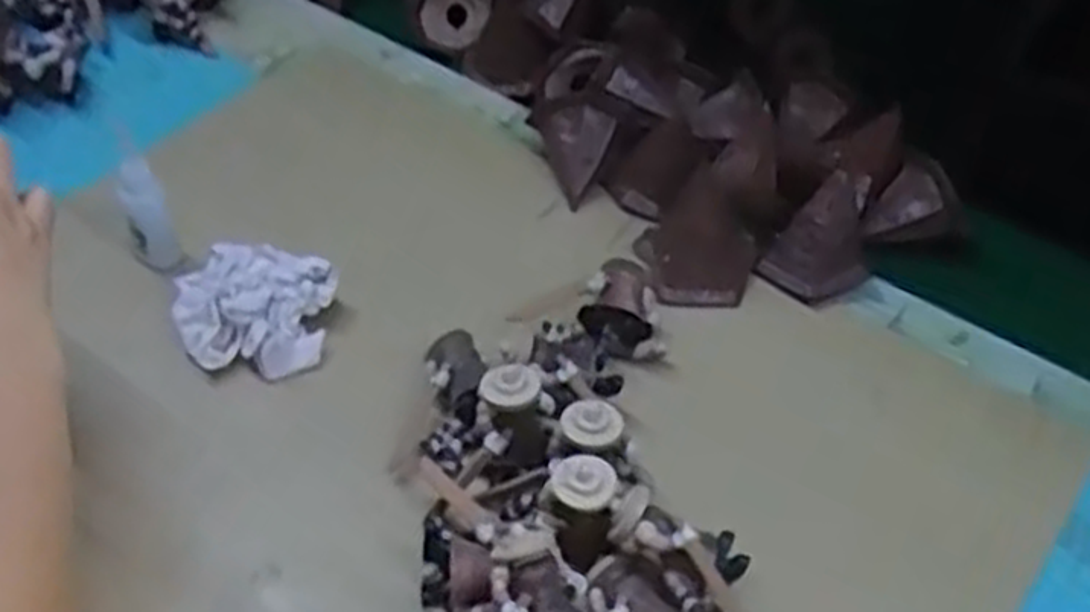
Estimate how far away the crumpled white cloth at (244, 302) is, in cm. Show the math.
Opposite edges: (172, 304), (332, 302)
Real size ≈ 8.4 cm
Size in the image = √((332 − 172)² + (304 − 302)²) = 160 px
Focal length ≈ 1140 px
Distance from the camera = focal length × real size / size in the image = 1140 × 8.4 / 160 = 59.9 cm
